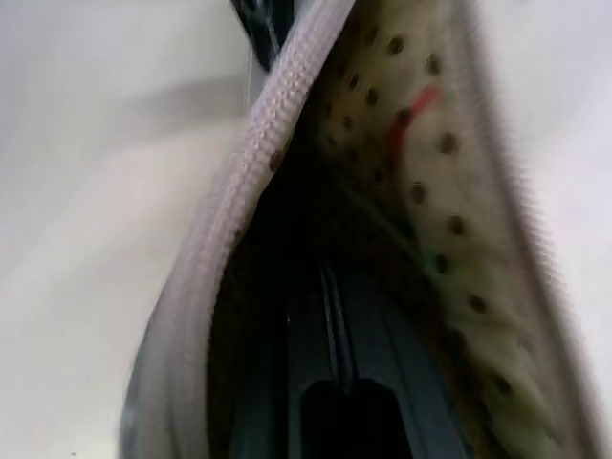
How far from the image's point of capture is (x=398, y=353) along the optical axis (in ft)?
0.200

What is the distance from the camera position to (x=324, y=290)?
0.068 metres

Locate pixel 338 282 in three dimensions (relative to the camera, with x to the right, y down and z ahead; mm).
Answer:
(7, 10, 69)

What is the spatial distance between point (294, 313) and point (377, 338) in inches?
0.57

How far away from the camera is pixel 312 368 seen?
0.191 feet

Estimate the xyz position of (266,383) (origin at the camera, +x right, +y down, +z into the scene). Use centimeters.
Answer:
(-0.5, 2.4, 5.7)

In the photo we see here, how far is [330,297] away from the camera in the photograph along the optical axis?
67mm

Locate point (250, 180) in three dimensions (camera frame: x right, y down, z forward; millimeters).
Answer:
(-9, -8, 64)

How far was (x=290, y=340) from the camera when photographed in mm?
61

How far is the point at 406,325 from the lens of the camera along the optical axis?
2.56 inches

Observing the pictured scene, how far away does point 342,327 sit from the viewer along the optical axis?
0.063 metres

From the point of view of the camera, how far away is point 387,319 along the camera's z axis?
0.065 meters

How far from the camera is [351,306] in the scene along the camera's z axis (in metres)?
0.066
